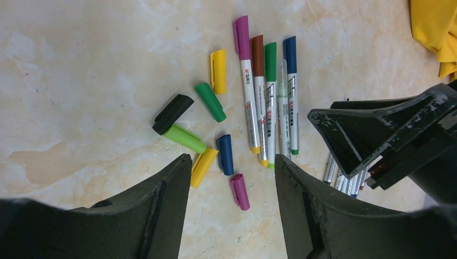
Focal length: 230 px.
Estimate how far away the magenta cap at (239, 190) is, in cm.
26.7
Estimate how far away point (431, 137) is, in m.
0.17
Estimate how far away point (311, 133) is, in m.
0.32
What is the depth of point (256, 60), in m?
0.24
